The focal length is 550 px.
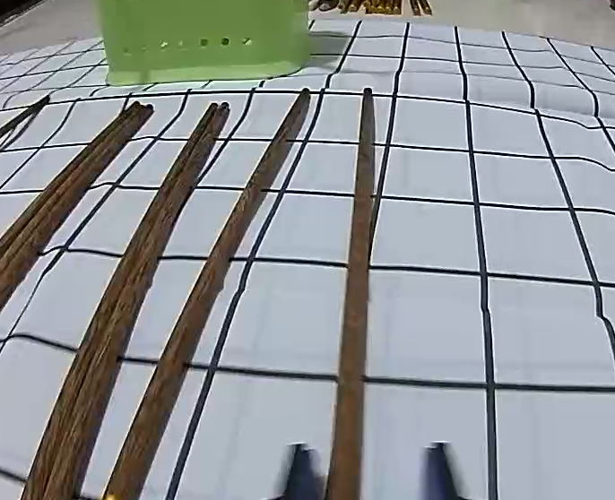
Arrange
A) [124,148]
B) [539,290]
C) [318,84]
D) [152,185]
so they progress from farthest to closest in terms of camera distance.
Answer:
[318,84] → [124,148] → [152,185] → [539,290]

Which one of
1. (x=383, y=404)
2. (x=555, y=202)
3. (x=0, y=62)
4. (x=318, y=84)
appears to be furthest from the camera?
(x=0, y=62)

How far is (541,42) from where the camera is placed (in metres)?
0.405

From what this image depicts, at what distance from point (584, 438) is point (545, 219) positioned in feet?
0.336

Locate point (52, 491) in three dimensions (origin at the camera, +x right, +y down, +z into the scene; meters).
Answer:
(-0.068, 0.059, 0.122)

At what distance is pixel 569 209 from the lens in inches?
8.22

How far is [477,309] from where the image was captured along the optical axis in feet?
0.547

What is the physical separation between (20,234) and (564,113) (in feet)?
0.943

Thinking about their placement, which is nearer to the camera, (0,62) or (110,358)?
(110,358)

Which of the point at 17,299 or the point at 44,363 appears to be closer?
the point at 44,363

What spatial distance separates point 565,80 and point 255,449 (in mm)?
311

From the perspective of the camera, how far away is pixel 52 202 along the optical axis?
23.5 centimetres

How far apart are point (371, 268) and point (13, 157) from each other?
0.754ft

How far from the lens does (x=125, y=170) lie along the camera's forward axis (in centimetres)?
25.6

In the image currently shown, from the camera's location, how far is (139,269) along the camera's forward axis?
0.191 meters

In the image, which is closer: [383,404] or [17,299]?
[383,404]

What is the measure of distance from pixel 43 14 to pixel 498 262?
75.3 cm

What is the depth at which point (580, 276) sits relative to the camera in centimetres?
17.6

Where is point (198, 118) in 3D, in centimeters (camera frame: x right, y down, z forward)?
(-6.0, -7.3, 29.5)

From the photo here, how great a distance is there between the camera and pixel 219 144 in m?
0.269

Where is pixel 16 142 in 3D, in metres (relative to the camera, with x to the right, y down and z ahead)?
(-0.180, -0.071, 0.304)

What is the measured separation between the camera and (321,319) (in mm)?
168

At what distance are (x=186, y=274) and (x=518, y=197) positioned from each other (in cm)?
13.5
